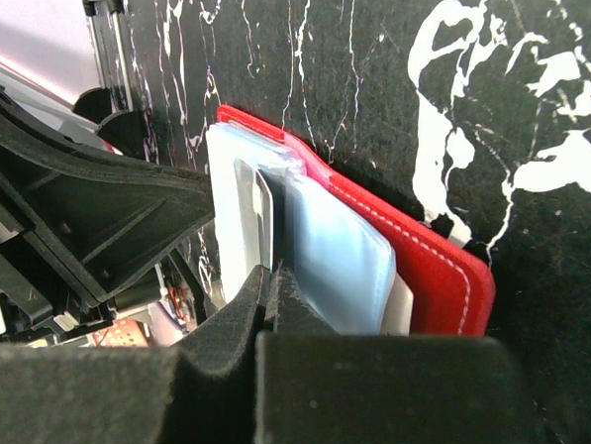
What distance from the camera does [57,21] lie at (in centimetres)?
55.2

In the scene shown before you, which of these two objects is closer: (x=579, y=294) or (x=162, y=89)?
(x=579, y=294)

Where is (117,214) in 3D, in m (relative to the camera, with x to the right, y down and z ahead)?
(-0.084, -0.003, 0.200)

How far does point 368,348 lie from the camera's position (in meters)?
0.033

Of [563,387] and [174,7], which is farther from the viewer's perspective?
[174,7]

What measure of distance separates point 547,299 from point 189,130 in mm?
230

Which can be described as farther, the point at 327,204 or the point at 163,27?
the point at 163,27

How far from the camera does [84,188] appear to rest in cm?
18.8

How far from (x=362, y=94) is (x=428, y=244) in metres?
0.046

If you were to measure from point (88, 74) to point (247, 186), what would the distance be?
1.743 ft

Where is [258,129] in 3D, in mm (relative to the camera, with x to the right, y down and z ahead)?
(-15, -39, 180)

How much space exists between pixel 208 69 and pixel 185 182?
0.193ft

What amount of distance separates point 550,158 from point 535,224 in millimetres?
14

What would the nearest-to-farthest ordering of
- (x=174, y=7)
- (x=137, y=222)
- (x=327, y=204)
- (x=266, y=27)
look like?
1. (x=327, y=204)
2. (x=266, y=27)
3. (x=137, y=222)
4. (x=174, y=7)

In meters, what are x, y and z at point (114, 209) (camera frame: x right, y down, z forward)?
(-0.084, -0.006, 0.199)

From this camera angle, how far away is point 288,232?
0.521 ft

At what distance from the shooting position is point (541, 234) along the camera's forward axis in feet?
0.278

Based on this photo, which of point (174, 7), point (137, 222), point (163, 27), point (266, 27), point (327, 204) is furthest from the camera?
point (163, 27)

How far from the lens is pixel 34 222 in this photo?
174 millimetres

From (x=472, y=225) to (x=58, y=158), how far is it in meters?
0.164

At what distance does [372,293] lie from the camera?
11.6 cm

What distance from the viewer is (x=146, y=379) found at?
0.032 m

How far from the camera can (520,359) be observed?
0.096 metres
